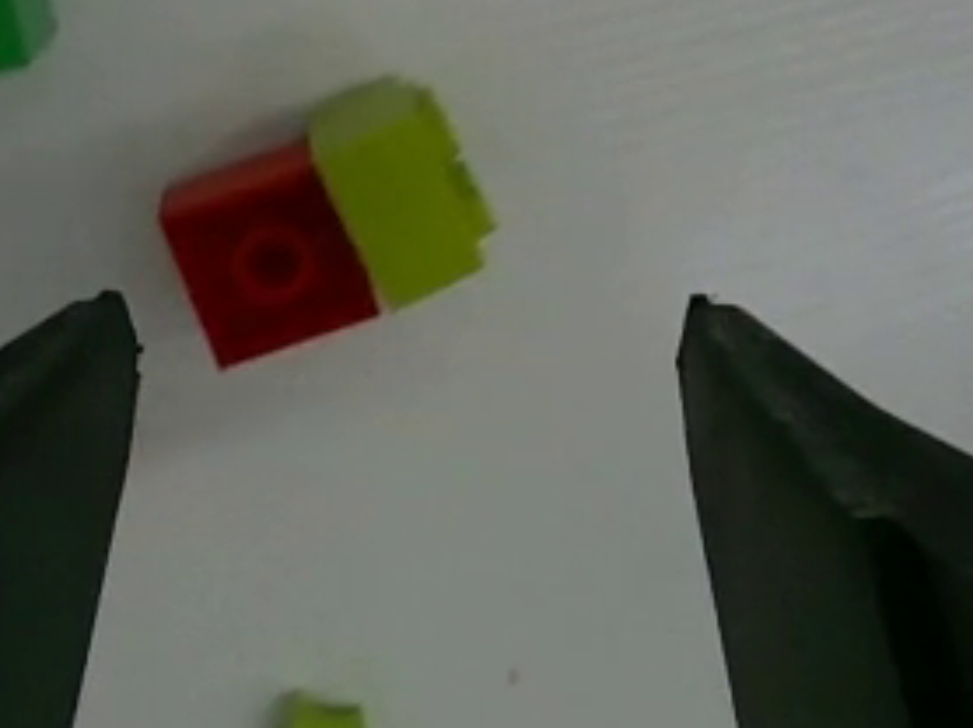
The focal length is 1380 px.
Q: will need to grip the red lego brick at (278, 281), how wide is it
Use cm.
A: Approximately 3 centimeters.
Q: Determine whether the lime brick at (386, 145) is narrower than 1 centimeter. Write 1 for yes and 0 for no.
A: 0
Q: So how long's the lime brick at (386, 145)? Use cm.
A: Estimated 4 centimeters.
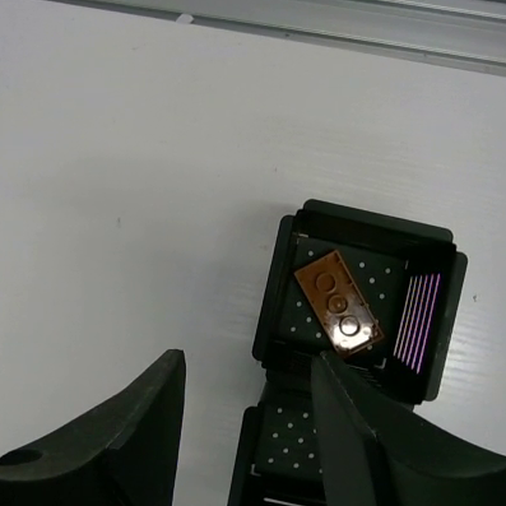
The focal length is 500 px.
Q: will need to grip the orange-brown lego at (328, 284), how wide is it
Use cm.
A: Approximately 3 centimeters.
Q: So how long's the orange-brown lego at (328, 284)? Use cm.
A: Estimated 6 centimeters.
